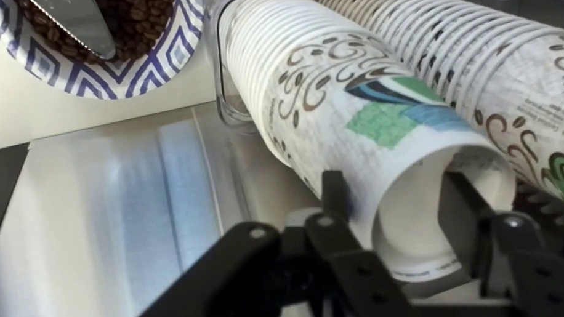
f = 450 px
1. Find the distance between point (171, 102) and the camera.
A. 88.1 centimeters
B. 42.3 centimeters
B.
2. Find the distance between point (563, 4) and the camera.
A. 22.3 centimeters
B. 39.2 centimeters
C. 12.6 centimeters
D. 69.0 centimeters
B.
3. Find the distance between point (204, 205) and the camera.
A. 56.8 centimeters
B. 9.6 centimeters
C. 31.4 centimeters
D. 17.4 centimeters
C.
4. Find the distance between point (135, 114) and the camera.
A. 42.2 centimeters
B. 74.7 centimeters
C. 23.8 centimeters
A.
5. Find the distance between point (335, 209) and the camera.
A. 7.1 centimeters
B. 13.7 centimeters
B.
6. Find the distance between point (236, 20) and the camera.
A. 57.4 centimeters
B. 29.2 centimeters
B.
